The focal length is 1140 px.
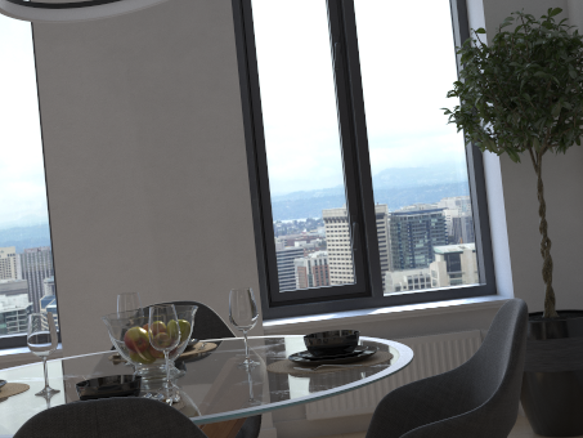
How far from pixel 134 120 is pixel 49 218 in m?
0.76

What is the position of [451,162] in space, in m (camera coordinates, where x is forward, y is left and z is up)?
(6.33, -0.89, 0.31)

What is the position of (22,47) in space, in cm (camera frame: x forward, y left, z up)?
(614, 145, 93)

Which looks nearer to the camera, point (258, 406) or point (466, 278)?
point (258, 406)

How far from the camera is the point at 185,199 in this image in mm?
5756

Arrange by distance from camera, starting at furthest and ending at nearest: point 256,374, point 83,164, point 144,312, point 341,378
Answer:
point 83,164 > point 144,312 > point 256,374 > point 341,378

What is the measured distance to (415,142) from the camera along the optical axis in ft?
20.7

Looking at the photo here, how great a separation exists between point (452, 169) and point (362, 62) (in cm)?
78

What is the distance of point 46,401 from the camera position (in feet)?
10.0

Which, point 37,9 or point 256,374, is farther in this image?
point 37,9

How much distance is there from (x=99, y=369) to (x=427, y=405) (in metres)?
1.02

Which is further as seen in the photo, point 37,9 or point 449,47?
point 449,47

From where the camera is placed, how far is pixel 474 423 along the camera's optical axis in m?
2.94

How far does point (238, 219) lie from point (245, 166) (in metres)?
0.27

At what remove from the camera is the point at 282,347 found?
366cm

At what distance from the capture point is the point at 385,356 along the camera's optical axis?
3229mm

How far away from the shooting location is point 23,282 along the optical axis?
20.2 ft

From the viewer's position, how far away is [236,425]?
3091 mm

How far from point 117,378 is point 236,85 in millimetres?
3095

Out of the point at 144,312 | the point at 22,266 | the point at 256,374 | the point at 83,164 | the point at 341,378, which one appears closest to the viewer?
the point at 341,378

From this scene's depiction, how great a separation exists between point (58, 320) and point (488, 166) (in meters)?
2.42

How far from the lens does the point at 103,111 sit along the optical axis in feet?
18.8

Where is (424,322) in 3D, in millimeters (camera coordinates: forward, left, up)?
(6014, -695, -540)
